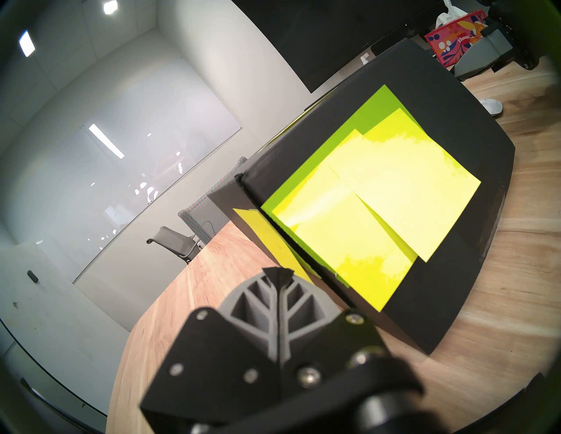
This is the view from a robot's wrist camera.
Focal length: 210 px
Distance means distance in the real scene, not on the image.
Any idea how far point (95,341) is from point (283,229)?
8.0 ft.
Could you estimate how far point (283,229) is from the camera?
0.4 ft.
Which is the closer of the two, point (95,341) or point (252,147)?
Point (95,341).
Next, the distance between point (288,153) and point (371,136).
0.2 ft.
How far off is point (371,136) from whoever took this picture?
0.4 ft.
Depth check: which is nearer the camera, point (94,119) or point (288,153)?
Point (288,153).
